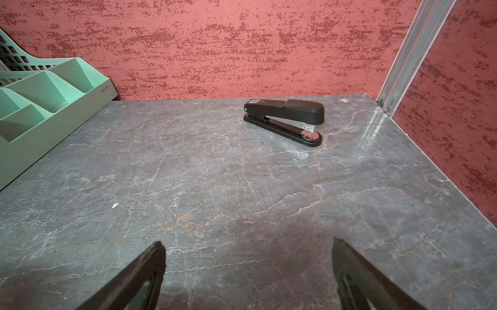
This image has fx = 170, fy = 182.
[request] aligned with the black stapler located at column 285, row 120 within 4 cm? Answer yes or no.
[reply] no
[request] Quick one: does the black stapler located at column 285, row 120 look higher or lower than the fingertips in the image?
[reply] higher
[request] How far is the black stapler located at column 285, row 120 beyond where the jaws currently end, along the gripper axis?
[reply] 9.7 in
